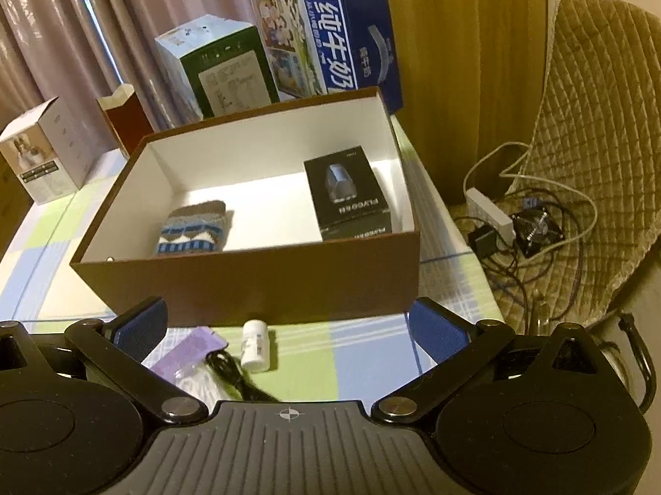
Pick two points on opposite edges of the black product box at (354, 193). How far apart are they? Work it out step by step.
Physical size ≈ 7.8 cm
Opposite edges: (313, 203), (380, 187)
Size in pixels = √((380 − 313)² + (203 − 187)²) = 69 px
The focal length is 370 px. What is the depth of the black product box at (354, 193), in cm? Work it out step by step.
Depth = focal length × physical size ÷ size in pixels = 370 × 7.8 ÷ 69 = 41.8 cm
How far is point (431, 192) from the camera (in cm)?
44.6
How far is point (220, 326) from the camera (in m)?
0.38
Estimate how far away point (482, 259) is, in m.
0.70
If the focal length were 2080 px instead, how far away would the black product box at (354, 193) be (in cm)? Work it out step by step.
Depth = focal length × physical size ÷ size in pixels = 2080 × 7.8 ÷ 69 = 235.1 cm
